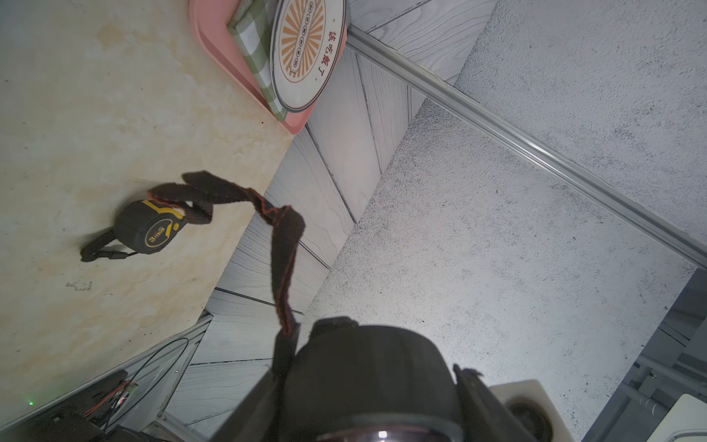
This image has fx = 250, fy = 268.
What distance separates pixel (239, 241) from the camera? Answer in a sentence. Measured from the camera, pixel (239, 241) is 590 millimeters away.
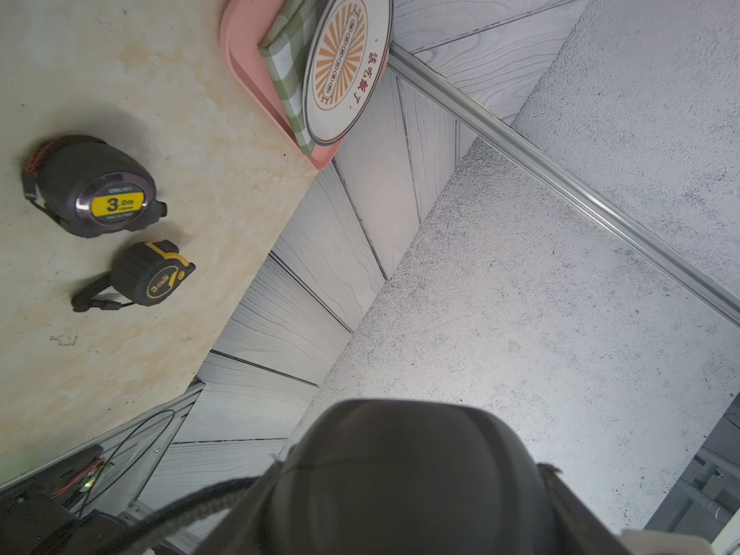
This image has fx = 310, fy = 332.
What distance separates pixel (376, 47) from the camera? Answer in a sentence. Measured from the camera, pixel (376, 47) is 447 millimeters away.
